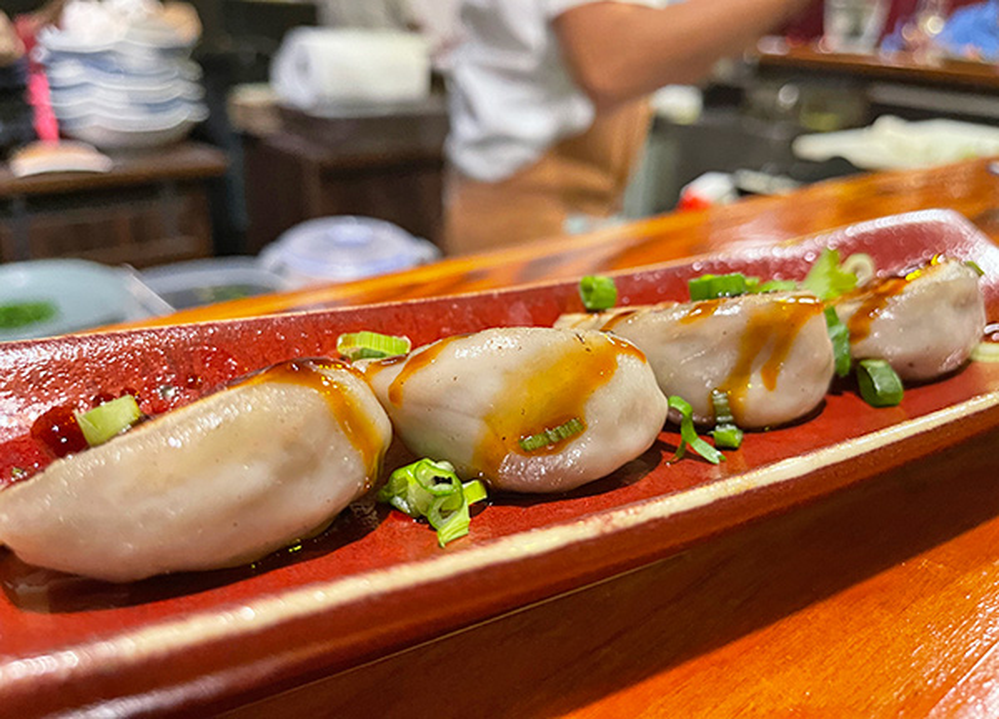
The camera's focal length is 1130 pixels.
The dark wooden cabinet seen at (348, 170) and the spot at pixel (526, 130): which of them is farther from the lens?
The dark wooden cabinet seen at (348, 170) is deeper.
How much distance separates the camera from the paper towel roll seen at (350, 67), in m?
Depth: 1.804 m.
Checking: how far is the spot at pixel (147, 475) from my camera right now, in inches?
The camera is 14.2 in from the spot at pixel (147, 475).
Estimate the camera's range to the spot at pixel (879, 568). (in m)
Looks like 0.439 m.
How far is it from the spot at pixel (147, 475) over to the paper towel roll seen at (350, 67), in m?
About 1.533 m, straight-line.
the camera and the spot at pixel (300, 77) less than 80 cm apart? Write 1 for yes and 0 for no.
0
